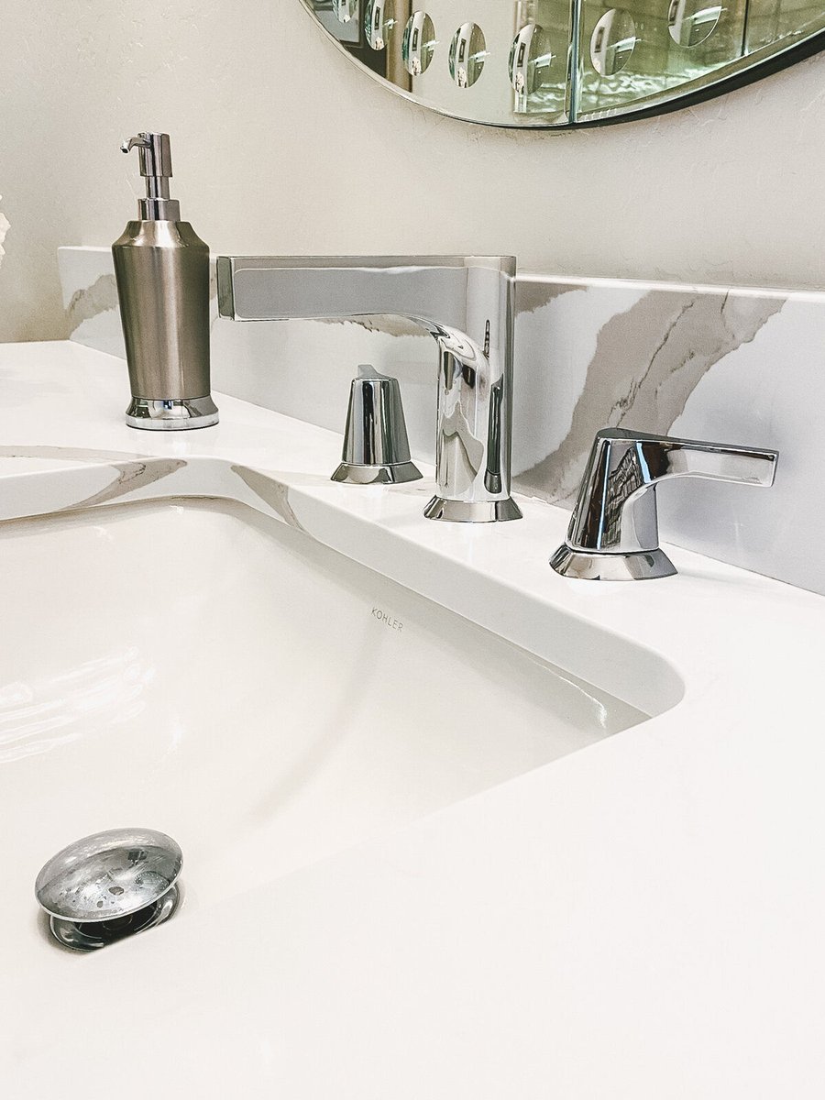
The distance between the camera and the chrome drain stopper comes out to 0.656 m.
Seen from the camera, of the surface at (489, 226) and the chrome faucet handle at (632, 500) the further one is the surface at (489, 226).
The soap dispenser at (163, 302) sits 0.944 m from the camera.
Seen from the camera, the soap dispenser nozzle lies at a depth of 0.972 m.
